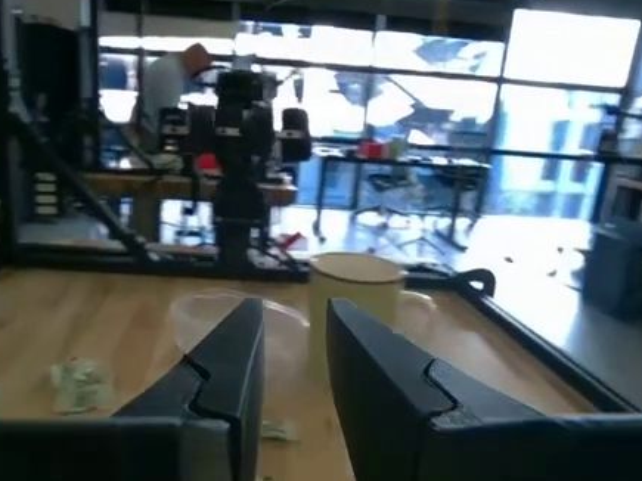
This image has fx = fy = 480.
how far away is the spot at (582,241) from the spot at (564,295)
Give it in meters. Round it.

0.9

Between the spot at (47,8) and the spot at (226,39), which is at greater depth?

spot at (226,39)

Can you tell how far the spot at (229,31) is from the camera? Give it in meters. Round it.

4.2

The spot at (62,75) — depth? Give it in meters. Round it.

3.3

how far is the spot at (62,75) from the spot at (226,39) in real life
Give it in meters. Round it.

1.5

